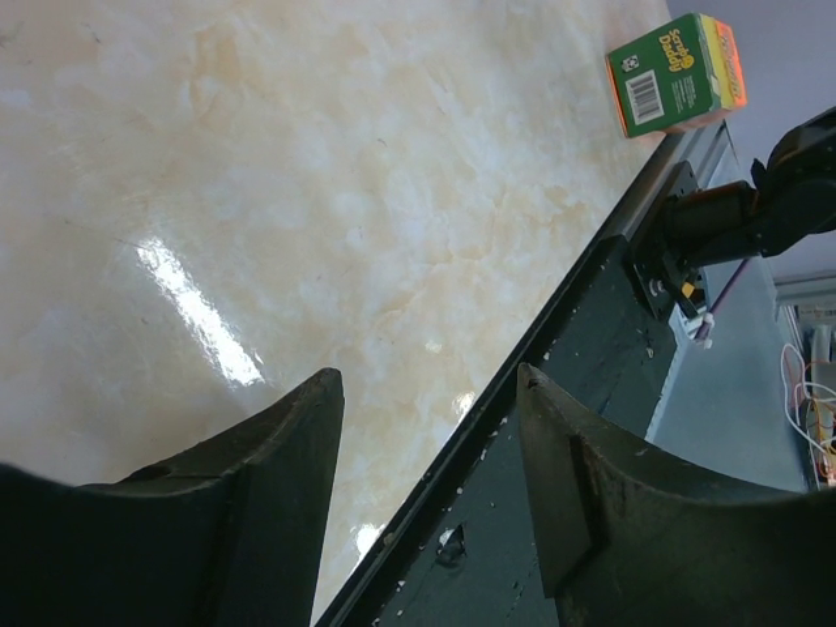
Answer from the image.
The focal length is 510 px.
forward reach from the jaw tips to the green sponge box seen at 677,77: 30 cm
lateral correction for the green sponge box seen at 677,77: Right by 19 cm
